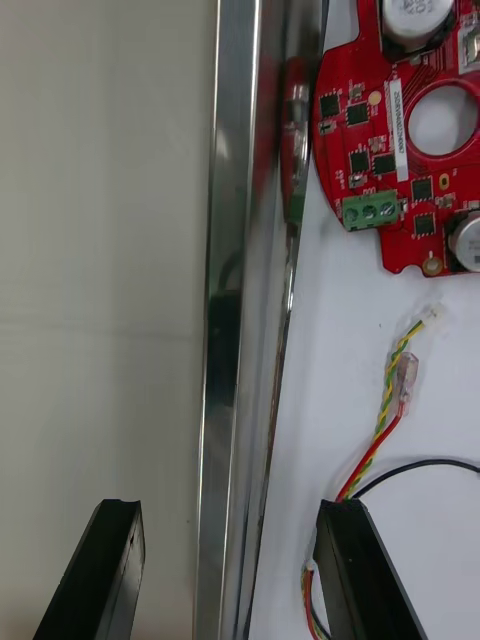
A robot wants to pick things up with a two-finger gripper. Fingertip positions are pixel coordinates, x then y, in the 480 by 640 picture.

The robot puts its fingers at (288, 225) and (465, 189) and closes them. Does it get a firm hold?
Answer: No

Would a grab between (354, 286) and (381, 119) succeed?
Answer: Yes

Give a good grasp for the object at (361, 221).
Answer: [[370, 259], [371, 155]]

